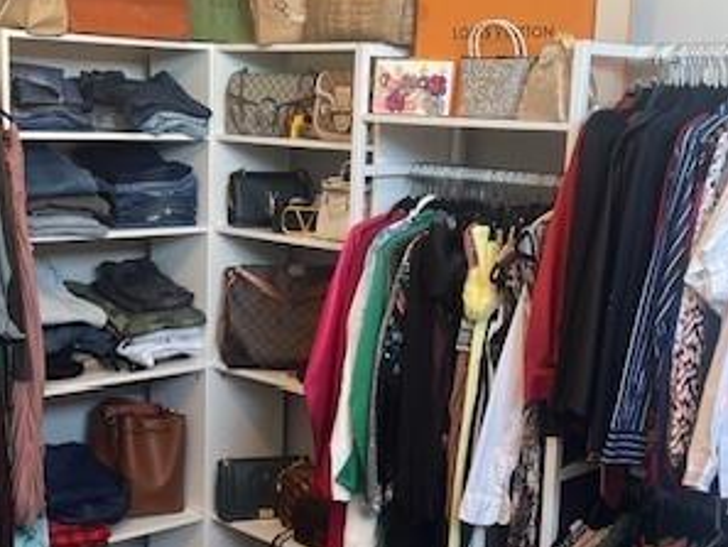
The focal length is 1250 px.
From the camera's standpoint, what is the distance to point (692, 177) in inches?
88.1

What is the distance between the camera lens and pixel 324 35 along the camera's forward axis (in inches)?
119

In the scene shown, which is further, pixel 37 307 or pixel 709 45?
pixel 37 307

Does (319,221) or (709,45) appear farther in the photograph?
(319,221)

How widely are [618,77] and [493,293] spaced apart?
522mm

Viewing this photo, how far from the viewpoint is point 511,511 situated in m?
2.64

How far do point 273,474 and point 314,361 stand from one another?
743 mm

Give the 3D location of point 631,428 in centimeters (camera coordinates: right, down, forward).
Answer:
(48, 28, 227)

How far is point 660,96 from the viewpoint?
241 cm

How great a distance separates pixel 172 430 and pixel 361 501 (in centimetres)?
78

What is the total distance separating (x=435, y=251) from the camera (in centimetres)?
268

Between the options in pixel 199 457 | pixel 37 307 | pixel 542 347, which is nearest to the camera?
pixel 542 347

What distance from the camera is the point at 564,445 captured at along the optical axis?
255 centimetres

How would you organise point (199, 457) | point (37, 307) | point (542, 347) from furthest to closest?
1. point (199, 457)
2. point (37, 307)
3. point (542, 347)

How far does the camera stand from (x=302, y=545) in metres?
3.28

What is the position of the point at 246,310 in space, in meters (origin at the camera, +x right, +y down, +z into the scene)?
(-0.32, 0.10, 3.36)

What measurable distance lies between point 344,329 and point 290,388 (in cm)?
44

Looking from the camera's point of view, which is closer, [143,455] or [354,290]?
[354,290]

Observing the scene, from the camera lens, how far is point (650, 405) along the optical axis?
2263mm

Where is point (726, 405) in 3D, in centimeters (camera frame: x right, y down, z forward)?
(61, 22, 211)

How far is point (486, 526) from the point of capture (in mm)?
2673

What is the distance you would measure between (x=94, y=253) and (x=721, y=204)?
1942 mm

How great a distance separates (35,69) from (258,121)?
0.59 m
